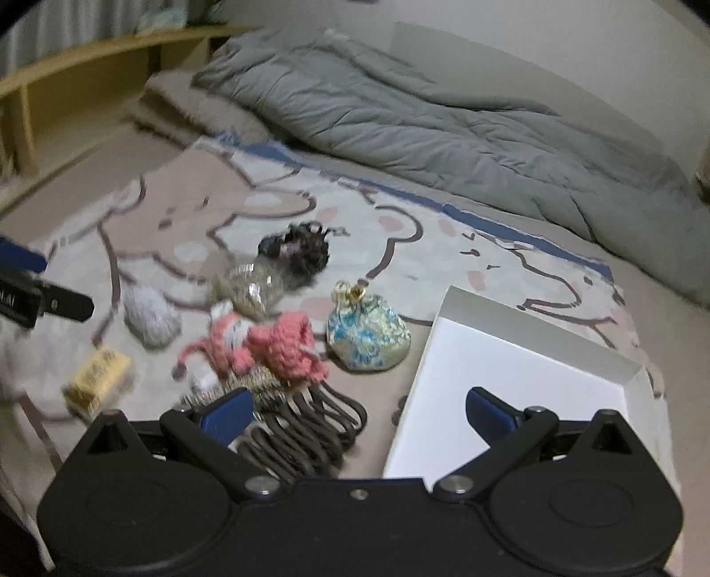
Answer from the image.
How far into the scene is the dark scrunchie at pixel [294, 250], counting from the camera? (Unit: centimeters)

36.5

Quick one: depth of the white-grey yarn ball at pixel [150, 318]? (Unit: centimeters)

28.4

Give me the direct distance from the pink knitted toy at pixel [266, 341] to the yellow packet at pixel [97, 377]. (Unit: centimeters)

17.0

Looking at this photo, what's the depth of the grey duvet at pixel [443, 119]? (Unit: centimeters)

80.5

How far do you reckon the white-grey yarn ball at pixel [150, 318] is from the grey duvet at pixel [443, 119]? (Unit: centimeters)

87.4

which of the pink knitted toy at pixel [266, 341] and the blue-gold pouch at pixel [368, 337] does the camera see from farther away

blue-gold pouch

